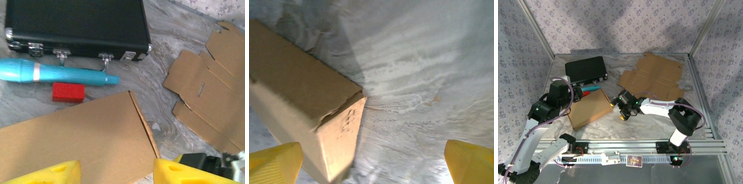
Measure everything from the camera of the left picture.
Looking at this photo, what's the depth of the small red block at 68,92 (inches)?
around 13.8 in
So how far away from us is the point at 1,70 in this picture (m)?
around 0.310 m
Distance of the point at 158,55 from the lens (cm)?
around 51.1 cm
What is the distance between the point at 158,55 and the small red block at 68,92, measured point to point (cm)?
around 27.6 cm
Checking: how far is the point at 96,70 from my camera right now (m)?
around 0.396 m
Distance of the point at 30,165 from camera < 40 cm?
yes
